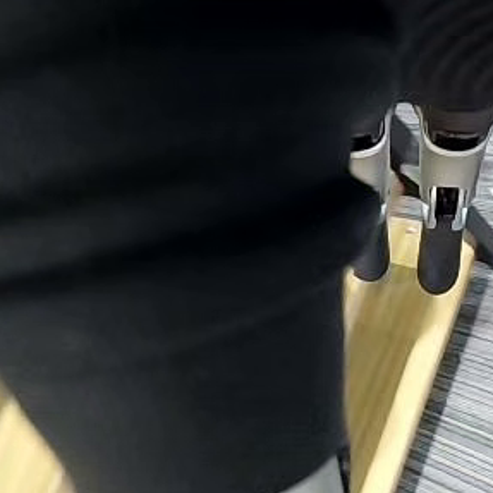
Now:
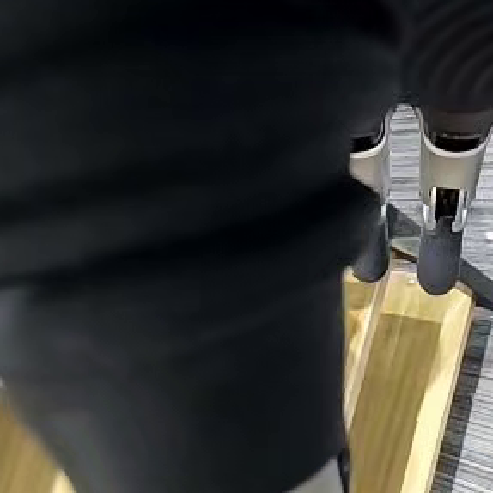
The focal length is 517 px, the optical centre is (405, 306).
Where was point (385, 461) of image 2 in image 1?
[366, 409]
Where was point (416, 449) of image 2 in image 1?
[399, 404]
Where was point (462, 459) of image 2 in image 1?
[444, 417]
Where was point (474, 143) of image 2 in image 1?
on the gripper
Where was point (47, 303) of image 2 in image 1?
on the gripper
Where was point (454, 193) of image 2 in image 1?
on the gripper
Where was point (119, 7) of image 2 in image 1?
on the gripper
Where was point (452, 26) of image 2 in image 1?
on the gripper
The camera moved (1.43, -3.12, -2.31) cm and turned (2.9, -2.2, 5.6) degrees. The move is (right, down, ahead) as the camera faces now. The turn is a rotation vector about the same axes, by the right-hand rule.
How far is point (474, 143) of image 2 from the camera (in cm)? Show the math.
Match in image 1: it moves with the camera, so can't triangulate
Depth ≈ 13.4 cm
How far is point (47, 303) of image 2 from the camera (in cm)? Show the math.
Match in image 1: it moves with the camera, so can't triangulate
Depth ≈ 4.4 cm
